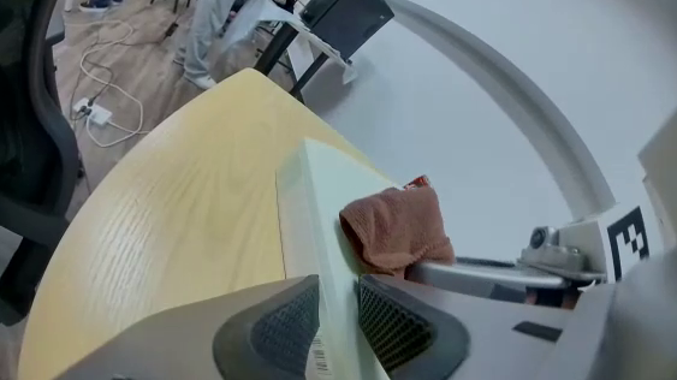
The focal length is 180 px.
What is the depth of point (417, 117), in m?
1.086
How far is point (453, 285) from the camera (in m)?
0.090
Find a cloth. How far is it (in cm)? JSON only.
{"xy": [393, 229], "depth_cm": 11.2}
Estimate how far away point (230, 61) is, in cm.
149.9
